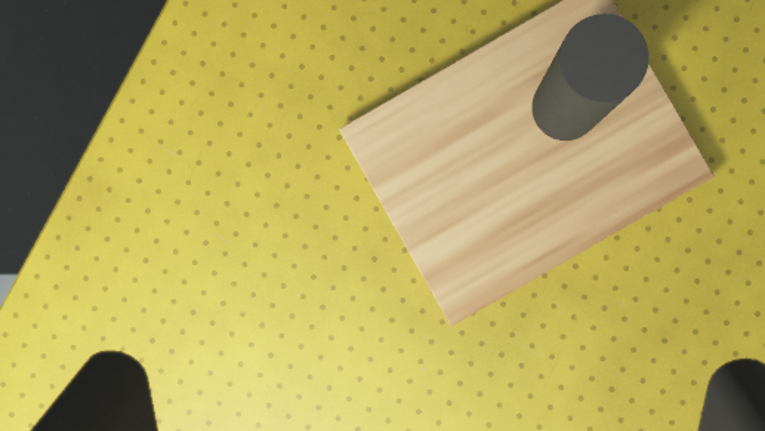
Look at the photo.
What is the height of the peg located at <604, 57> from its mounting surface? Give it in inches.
3
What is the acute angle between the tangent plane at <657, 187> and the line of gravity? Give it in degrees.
90
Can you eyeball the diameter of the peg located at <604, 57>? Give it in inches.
1
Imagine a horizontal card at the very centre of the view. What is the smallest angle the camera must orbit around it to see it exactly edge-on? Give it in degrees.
84
